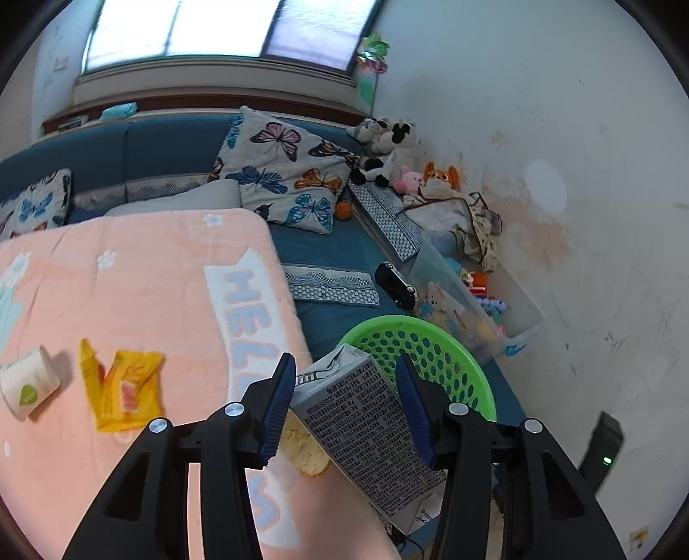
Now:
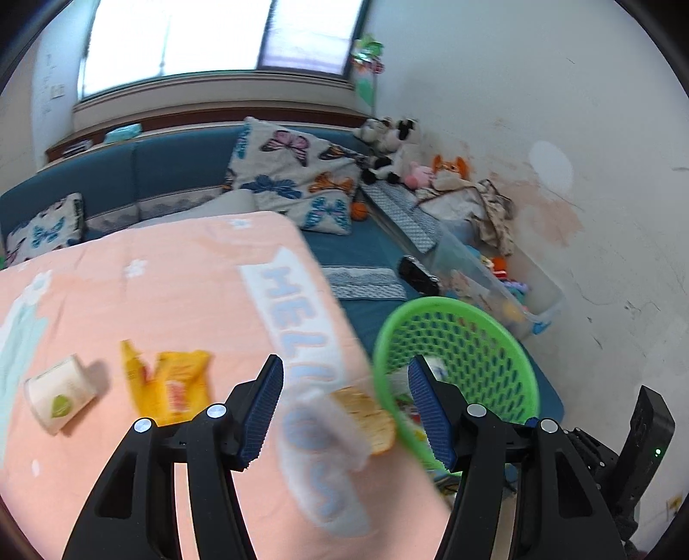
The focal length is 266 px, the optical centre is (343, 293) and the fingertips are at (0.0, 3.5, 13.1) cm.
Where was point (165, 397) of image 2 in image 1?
[119, 397]
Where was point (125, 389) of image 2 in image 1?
[82, 385]
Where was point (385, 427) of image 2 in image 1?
[320, 449]
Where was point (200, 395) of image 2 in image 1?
[150, 397]
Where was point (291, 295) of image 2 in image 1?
[250, 301]
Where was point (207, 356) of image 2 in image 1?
[161, 358]
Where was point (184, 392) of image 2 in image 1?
[135, 393]
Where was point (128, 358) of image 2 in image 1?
[85, 357]
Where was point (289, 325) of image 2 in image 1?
[243, 333]
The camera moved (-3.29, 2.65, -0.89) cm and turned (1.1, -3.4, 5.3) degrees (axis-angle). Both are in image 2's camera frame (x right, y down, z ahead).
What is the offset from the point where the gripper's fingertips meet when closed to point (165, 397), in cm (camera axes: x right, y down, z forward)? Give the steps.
Same point in image 1: (119, 397)
Lens distortion: too large to triangulate
Estimated depth ≈ 19.1 cm
Right of the camera ≈ -16.5 cm
Down from the camera ≈ 9.7 cm
Offset = (right, down, depth) − fingertips = (-16.5, 9.7, 19.1) − (0.0, 3.5, 13.1) = (-16.5, 6.2, 6.0) cm
Between the fingers? no
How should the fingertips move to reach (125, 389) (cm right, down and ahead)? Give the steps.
Same point in image 1: (82, 385)
Lens distortion: too large to triangulate
Estimated depth ≈ 20.2 cm
Right of the camera ≈ -24.0 cm
Down from the camera ≈ 10.5 cm
Offset = (right, down, depth) − fingertips = (-24.0, 10.5, 20.2) − (0.0, 3.5, 13.1) = (-24.0, 7.0, 7.1) cm
Between the fingers? no
